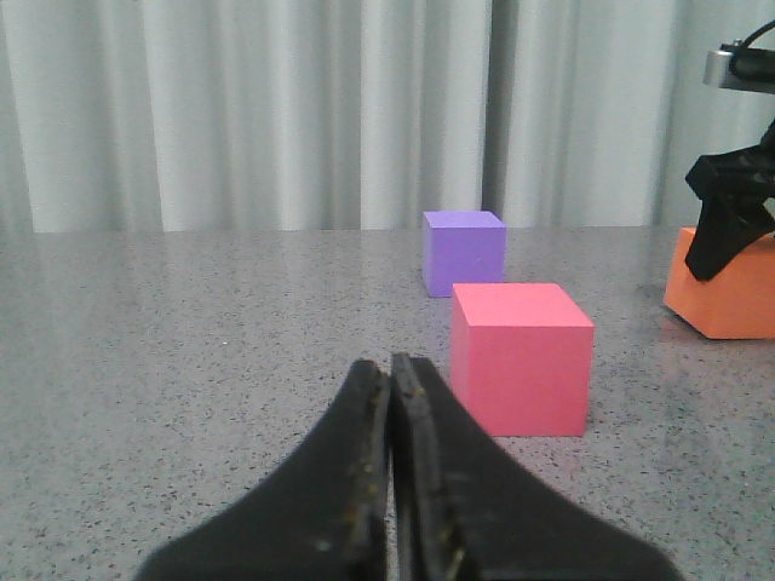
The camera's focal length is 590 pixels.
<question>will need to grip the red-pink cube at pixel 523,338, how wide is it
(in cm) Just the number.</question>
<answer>8</answer>
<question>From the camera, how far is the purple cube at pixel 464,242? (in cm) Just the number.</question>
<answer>48</answer>
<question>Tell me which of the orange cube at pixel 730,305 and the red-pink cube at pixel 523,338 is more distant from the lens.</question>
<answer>orange cube</answer>
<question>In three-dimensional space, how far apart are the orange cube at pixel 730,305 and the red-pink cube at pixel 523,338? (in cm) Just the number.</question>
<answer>21</answer>
